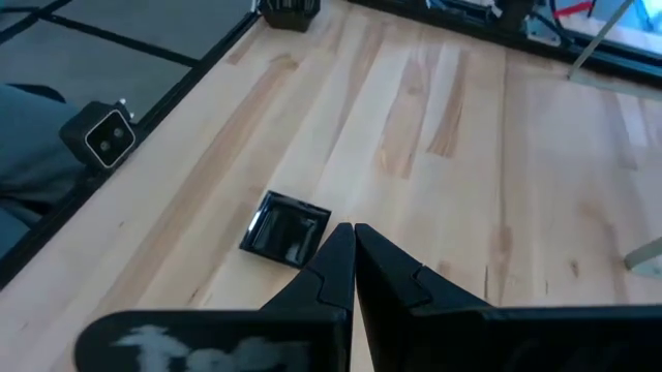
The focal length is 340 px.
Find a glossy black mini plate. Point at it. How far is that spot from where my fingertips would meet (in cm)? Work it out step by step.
Where the fingertips would meet: pixel (361, 241), depth ≈ 10.9 cm
Glossy black mini plate: pixel (288, 222), depth ≈ 30.0 cm
Forward = object depth − fingertip depth = 30.0 − 10.9 = 19.1 cm
Right of the fingertips ≈ -4.7 cm
Down from the fingertips ≈ 1.6 cm
Straight-line distance = √(forward² + right² + down²) = √(19.1² + (-4.7)² + 1.6²) = 19.7 cm
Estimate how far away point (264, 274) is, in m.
0.28
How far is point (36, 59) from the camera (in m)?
1.62
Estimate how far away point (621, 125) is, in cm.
44.8
